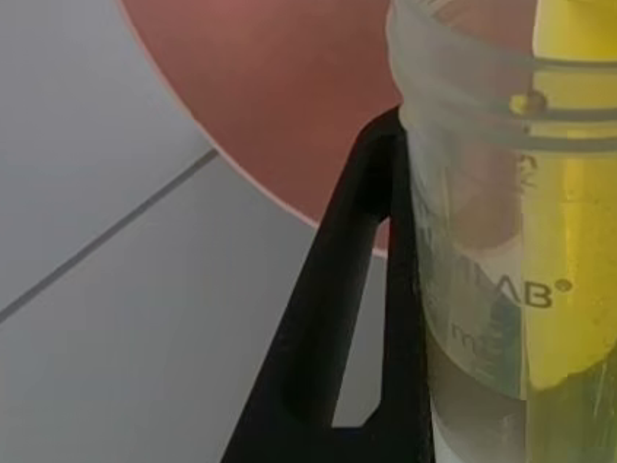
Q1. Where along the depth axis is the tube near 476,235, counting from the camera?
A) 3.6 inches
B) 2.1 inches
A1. A

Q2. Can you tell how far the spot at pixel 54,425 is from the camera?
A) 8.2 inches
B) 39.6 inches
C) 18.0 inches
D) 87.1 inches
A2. C

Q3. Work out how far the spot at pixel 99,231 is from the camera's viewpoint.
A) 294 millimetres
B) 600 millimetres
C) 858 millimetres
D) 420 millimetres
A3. D

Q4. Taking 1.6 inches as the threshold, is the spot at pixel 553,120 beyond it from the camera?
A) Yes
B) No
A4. A

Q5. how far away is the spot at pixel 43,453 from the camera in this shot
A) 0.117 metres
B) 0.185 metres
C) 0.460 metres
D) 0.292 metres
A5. C

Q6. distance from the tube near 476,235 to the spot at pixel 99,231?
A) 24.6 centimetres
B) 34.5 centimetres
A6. B

